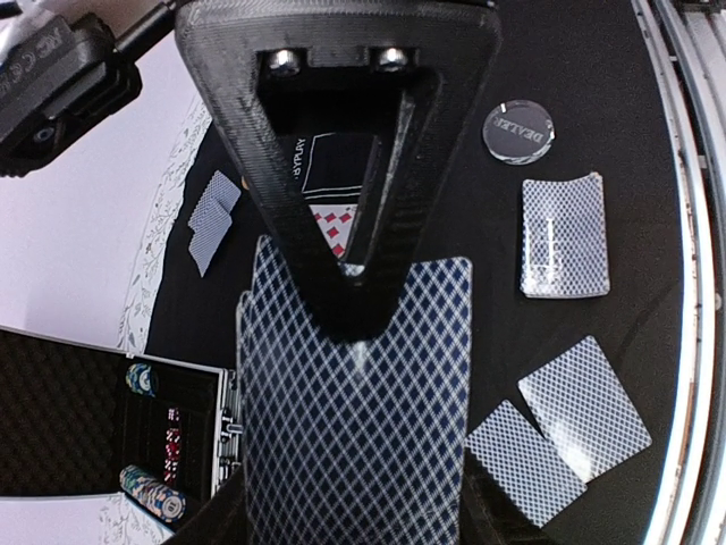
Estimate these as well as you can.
Query: If you measured straight from point (641, 60) to point (509, 503) with a ruler, what would you get (inches)? A rough figure will do. Digits only.
Result: 14
Query: Quick one: depth of point (374, 61) (inches)? A rough figure will do. Digits only.
Result: 3
Query: Which is farther away in this picture, point (509, 503) or point (393, 324)?
Result: point (393, 324)
Query: Is point (401, 31) less than 2 inches from the camera?
Result: no
Query: Based on this photo, what's the distance between point (667, 210) and point (393, 324) (inches)? A rough figure will do. Digits only.
Result: 10
